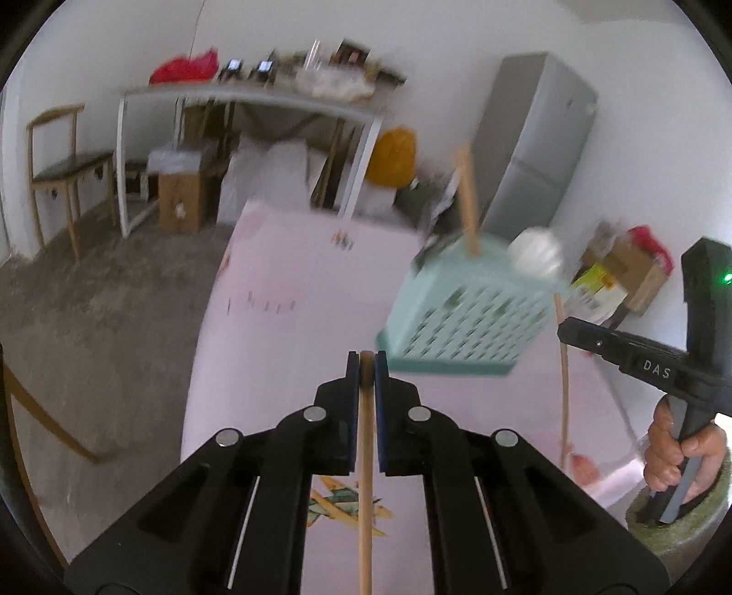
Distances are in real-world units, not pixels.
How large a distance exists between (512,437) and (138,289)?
1.16 m

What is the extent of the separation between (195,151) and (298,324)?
1169mm

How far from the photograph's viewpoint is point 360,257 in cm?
44.0

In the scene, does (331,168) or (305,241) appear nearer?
(305,241)

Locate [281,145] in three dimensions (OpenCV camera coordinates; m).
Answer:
(-0.445, -0.759, 1.266)

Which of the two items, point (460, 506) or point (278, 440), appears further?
point (278, 440)

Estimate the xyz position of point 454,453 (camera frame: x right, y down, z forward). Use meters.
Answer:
(0.023, 0.042, 0.062)

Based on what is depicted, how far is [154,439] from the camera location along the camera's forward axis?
46.5 cm

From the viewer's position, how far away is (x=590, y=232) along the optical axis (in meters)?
1.19

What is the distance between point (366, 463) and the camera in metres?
0.11

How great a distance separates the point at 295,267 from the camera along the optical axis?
1.217 ft

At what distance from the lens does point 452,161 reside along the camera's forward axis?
2010 millimetres

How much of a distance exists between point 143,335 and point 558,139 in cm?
244.5

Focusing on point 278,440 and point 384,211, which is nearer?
point 278,440

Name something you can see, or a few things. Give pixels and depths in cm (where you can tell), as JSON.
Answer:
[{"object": "white utensil", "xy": [535, 252], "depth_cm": 23.9}, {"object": "mint-green perforated basket", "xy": [462, 321], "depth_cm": 24.6}, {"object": "cluttered grey side table", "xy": [256, 96], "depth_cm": 71.7}, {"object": "wooden chair", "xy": [60, 160]}, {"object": "cardboard box", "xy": [181, 202], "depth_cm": 104.6}, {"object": "grey fridge", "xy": [535, 137], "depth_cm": 140.1}]

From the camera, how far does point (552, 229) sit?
5.988 ft

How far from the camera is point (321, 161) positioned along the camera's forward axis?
140.3 centimetres

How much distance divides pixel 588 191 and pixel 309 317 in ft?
7.02
